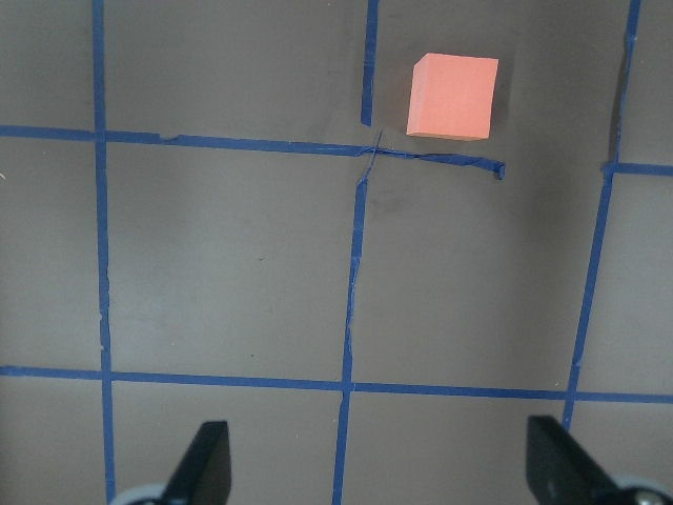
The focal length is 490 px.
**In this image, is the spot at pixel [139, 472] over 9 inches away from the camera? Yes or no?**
yes

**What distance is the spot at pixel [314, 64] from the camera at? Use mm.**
about 438 millimeters

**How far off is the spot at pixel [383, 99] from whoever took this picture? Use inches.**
about 17.5 inches

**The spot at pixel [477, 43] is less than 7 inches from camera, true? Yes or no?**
no

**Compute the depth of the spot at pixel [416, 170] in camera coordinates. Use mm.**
about 460 millimeters

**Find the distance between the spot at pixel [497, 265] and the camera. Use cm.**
about 48.0 centimeters

